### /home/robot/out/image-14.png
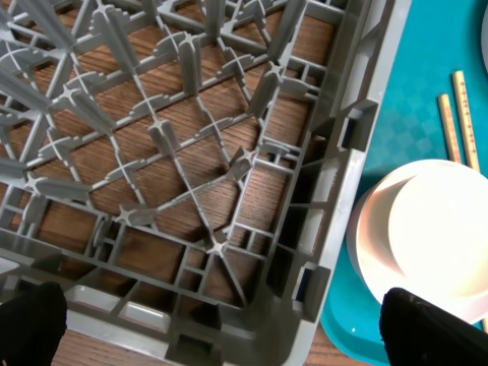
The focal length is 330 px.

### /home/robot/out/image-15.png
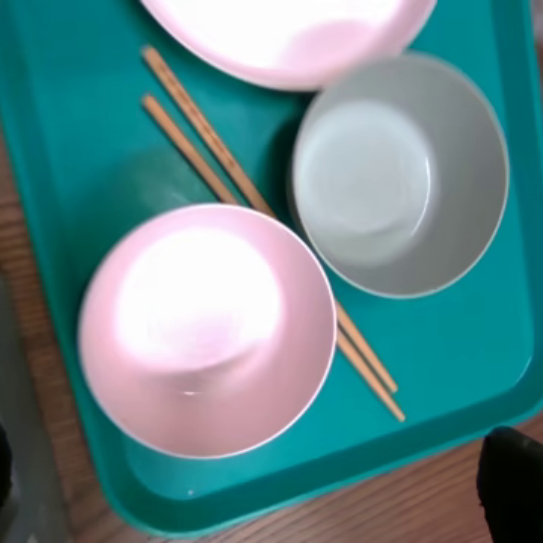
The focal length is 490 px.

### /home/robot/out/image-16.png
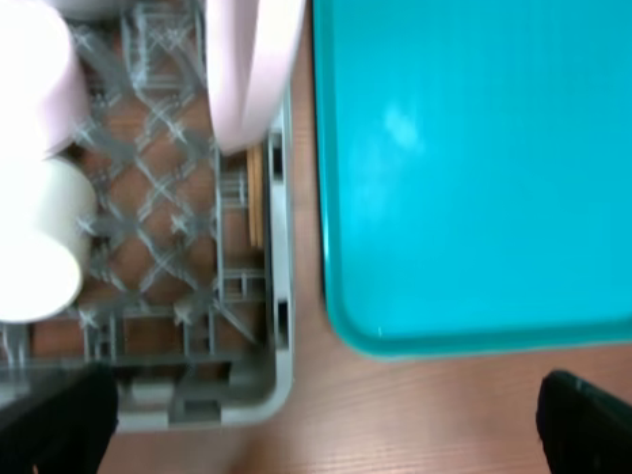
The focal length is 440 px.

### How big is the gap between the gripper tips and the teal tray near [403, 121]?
Distance from the fingertips to the teal tray near [403, 121]: 29.4 cm.

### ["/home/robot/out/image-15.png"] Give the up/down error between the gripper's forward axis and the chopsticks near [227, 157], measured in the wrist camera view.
Seen from the wrist camera, the chopsticks near [227, 157] sit off the gripper axis vertically, at 1.2 cm up.

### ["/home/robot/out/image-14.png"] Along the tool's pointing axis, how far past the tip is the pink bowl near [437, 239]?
Along the tool axis, the pink bowl near [437, 239] sits beyond the tool tip by 8.6 cm.

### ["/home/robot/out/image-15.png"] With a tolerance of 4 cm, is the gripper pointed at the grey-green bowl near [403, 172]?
no

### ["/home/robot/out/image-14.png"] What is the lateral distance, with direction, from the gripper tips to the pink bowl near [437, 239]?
Centering the tool tip on the pink bowl near [437, 239] calls for a sideways translation of 12.4 cm right.

